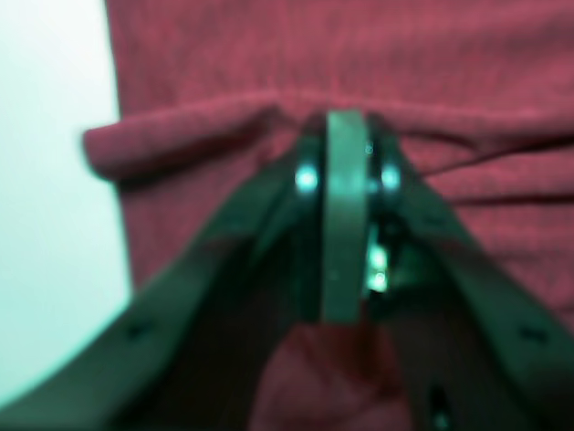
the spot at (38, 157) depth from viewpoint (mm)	207
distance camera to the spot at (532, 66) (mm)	162
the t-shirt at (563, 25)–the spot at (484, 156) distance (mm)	52
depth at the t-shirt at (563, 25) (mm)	158
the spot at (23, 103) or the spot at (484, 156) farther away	spot at (23, 103)
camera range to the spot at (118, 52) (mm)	193
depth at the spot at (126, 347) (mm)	64
